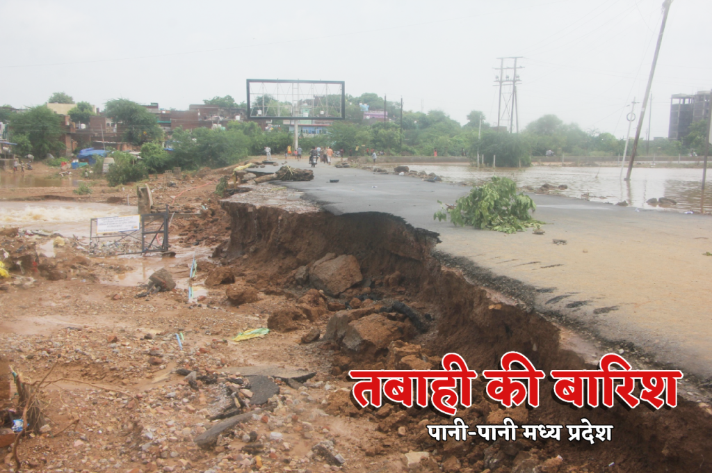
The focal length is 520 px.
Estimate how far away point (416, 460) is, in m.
3.850
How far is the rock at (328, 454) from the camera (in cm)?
399.8
